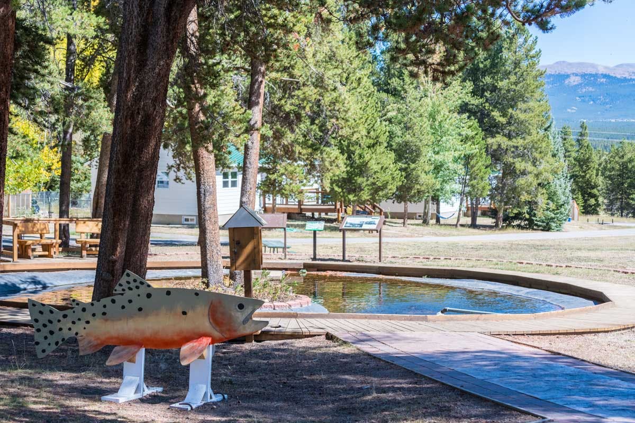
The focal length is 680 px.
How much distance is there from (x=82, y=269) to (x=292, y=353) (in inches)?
380

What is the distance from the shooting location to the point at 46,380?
255 inches

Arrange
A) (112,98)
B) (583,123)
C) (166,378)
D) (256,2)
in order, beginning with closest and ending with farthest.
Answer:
(166,378) < (256,2) < (112,98) < (583,123)

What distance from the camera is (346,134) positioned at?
2878 cm

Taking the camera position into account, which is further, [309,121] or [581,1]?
[309,121]

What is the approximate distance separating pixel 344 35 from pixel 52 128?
15.4 m

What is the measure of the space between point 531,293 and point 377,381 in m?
8.25

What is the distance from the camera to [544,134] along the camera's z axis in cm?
4209

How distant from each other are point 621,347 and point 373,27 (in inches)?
213

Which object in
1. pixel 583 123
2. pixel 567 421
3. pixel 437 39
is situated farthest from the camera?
pixel 583 123

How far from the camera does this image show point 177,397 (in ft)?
20.9

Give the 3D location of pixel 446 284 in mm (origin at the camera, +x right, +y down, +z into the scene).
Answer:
(2902, 1639, 15266)

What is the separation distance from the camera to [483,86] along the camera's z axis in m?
44.5

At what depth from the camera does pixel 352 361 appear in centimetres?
757

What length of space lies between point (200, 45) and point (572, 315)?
289 inches

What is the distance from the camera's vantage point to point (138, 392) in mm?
6082

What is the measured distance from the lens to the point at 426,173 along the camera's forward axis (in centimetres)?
3947

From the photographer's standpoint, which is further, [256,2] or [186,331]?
[256,2]

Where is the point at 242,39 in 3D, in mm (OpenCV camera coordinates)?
(-1288, -2943, 11578)

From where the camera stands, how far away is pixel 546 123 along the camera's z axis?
4391 cm

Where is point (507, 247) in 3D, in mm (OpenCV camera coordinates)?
(7204, 1376, 25734)

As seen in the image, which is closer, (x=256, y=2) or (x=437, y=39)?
(x=437, y=39)

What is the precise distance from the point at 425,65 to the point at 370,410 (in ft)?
18.8
